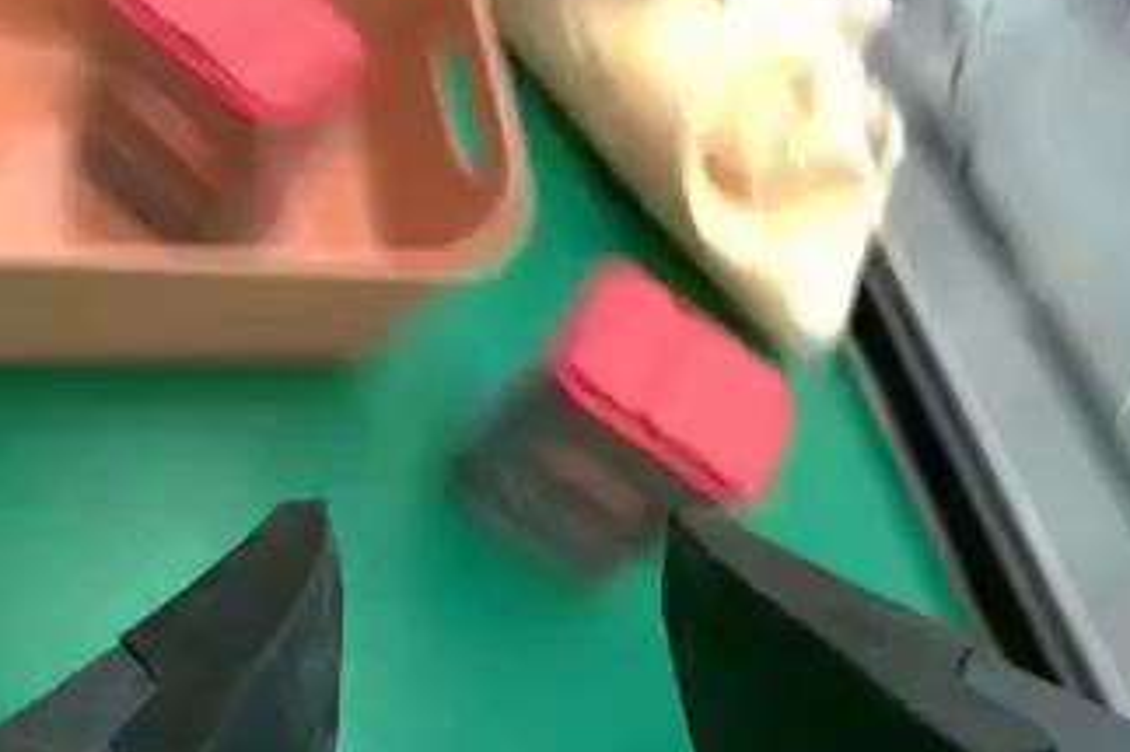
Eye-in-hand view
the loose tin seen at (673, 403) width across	2.2 in.
